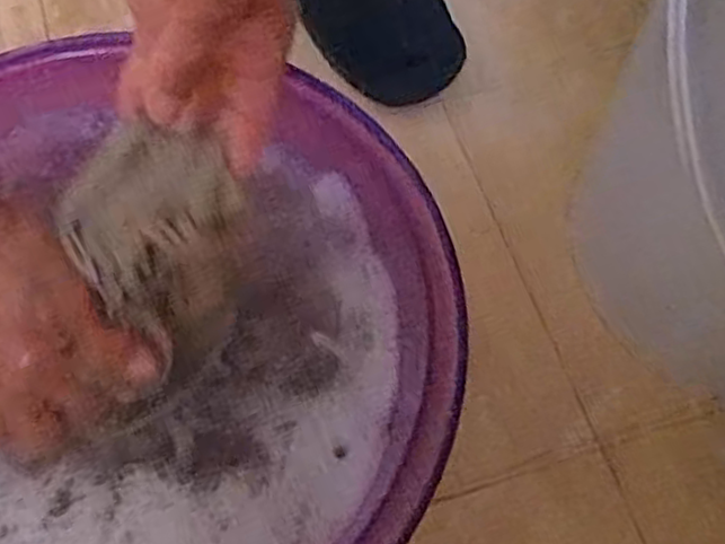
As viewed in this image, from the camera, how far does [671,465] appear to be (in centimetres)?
50.1

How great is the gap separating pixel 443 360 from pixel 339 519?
0.111 meters

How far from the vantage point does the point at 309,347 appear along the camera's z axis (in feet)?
1.512

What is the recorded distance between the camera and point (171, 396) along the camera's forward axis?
16.98 inches

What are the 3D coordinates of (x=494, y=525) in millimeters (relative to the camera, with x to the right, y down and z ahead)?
(82, 158, 484)

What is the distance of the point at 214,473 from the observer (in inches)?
16.59

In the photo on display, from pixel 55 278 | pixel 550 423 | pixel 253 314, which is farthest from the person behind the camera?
pixel 550 423

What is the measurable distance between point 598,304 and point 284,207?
238 mm

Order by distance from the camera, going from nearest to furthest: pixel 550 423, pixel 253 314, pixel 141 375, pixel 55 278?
pixel 55 278
pixel 141 375
pixel 253 314
pixel 550 423

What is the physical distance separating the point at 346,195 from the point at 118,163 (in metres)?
0.151

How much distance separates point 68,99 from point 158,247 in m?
0.166

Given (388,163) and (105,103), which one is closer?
(388,163)

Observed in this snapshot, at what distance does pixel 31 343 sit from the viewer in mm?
370

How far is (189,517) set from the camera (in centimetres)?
40.5

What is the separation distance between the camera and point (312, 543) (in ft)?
1.360

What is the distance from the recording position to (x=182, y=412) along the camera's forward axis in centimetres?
43.0

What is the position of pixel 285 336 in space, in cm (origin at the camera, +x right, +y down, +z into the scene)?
(-4.7, 3.9, 46.3)

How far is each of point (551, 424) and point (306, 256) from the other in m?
0.200

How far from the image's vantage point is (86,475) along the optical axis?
1.338ft

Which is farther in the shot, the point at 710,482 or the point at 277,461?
the point at 710,482

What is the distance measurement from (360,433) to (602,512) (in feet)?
0.561

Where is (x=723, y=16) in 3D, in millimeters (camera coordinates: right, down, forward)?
(156, -111, 337)

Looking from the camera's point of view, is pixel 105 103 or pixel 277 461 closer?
pixel 277 461
